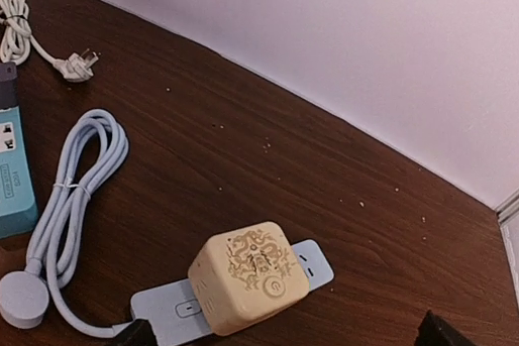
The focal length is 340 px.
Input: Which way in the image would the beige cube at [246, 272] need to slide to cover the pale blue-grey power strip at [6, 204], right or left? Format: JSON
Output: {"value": "left"}
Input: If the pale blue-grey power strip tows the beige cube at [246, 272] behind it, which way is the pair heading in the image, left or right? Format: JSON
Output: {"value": "left"}
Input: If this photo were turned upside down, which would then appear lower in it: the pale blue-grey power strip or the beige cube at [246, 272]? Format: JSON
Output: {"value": "the pale blue-grey power strip"}
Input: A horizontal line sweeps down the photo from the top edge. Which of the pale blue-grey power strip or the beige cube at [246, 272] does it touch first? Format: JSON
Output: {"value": "the pale blue-grey power strip"}
